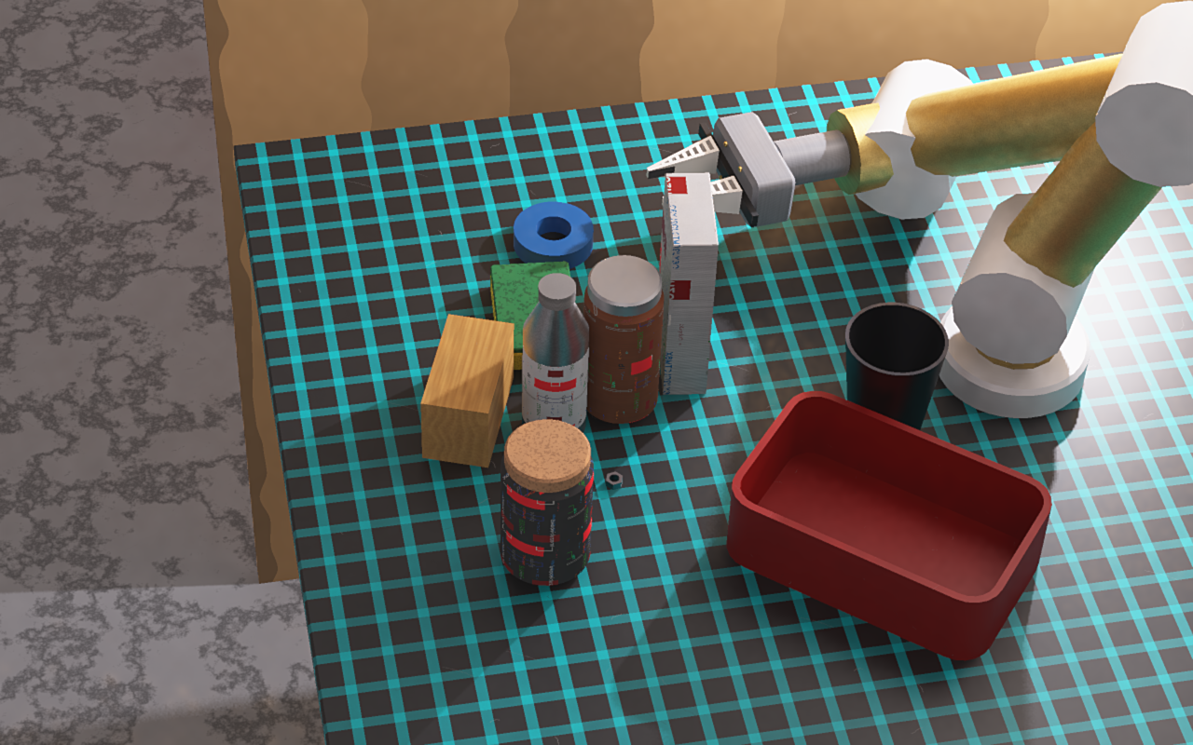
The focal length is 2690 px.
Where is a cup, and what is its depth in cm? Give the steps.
Position in the image: (894, 360)
Edges: (872, 410), (908, 305)
Size in the image = √((908 - 872)² + (410 - 305)²) = 111 px
Physical size ≈ 9.5 cm
Depth = focal length · physical size / size in the image = 2690 · 9.5 / 111 = 230.2 cm
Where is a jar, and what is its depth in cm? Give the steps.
Position in the image: (623, 338)
Edges: (589, 337), (661, 341)
Size in the image = √((661 - 589)² + (341 - 337)²) = 72 px
Physical size ≈ 6.0 cm
Depth = focal length · physical size / size in the image = 2690 · 6.0 / 72 = 224.2 cm
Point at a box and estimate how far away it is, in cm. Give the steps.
Position in the image: (687, 281)
Edges: (680, 393), (693, 173)
Size in the image = √((693 - 680)² + (393 - 173)²) = 220 px
Physical size ≈ 19.3 cm
Depth = focal length · physical size / size in the image = 2690 · 19.3 / 220 = 236.0 cm
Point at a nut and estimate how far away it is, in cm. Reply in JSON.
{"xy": [614, 477], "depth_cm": 221.6}
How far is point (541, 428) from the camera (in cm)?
208.3
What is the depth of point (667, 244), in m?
2.211
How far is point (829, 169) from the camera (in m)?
2.372
